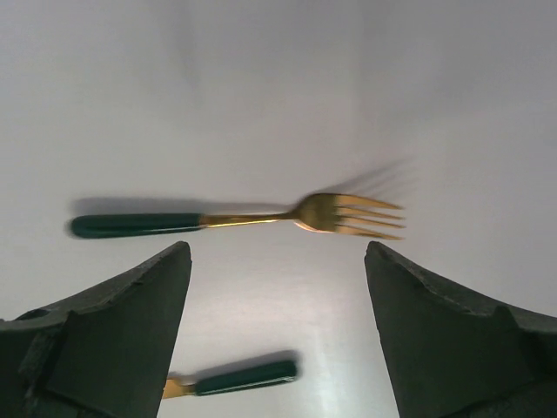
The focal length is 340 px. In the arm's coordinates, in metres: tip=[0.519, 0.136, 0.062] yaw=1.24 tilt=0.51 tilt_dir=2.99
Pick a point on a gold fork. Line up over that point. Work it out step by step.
Gold fork: pixel (322, 212)
Where the gripper would land: (285, 205)
Gap right in the image ≈ 0.021 m
Gap up in the image ≈ -0.003 m
Image right, in the arm's axes = (cos(yaw), sin(yaw)) = (cos(1.24), sin(1.24)) = (0.325, 0.946)
Image up, in the arm's axes = (-sin(yaw), cos(yaw)) = (-0.946, 0.325)
Move = gap right × image right + gap up × image up = 0.021 × (0.325, 0.946) + (-0.003) × (-0.946, 0.325) = (0.010, 0.019) m
Target = tip + move = (0.519, 0.136) + (0.010, 0.019) = (0.529, 0.155) m
Length of the move = √(0.010² + 0.019²) = 0.021 m
Lined up already (within 0.02 m)? 0.021 ≥ 0.02, so no
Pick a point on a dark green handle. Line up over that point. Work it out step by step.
Dark green handle: pixel (142, 224)
Where the gripper would land: (285, 205)
Gap right in the image ≈ -0.086 m
Gap up in the image ≈ -0.014 m
Image right, in the arm's axes = (cos(yaw), sin(yaw)) = (cos(1.24), sin(1.24)) = (0.325, 0.946)
Image up, in the arm's axes = (-sin(yaw), cos(yaw)) = (-0.946, 0.325)
Move = gap right × image right + gap up × image up = -0.086 × (0.325, 0.946) + (-0.014) × (-0.946, 0.325) = (-0.015, -0.086) m
Target = tip + move = (0.519, 0.136) + (-0.015, -0.086) = (0.504, 0.050) m
Length of the move = √((-0.015)² + (-0.086)²) = 0.087 m
Lined up already (within 0.02 m)? 0.087 ≥ 0.02, so no
